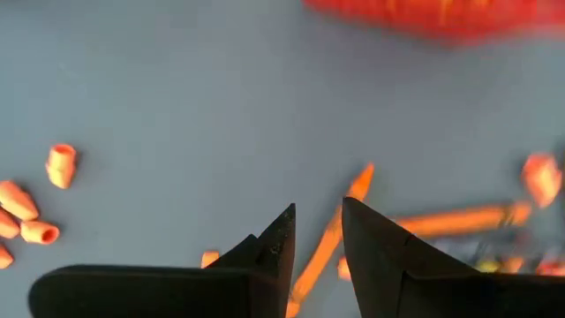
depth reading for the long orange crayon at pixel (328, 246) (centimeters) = 15.7
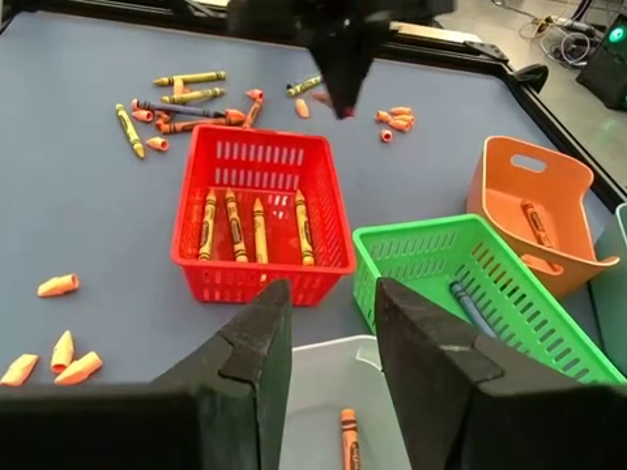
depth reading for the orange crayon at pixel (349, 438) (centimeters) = 23.9
